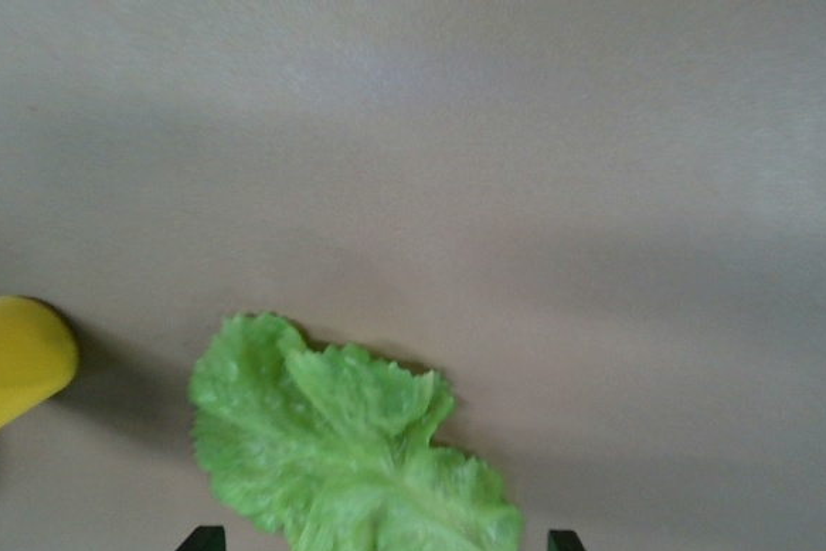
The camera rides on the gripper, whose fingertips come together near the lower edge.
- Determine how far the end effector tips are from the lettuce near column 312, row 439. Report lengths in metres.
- About 0.082 m.
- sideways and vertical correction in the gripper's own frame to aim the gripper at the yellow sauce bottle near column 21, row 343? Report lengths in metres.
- Move the gripper 0.150 m to the left and 0.053 m up.
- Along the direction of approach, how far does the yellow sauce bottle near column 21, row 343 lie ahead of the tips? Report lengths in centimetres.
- It's 6.0 cm.
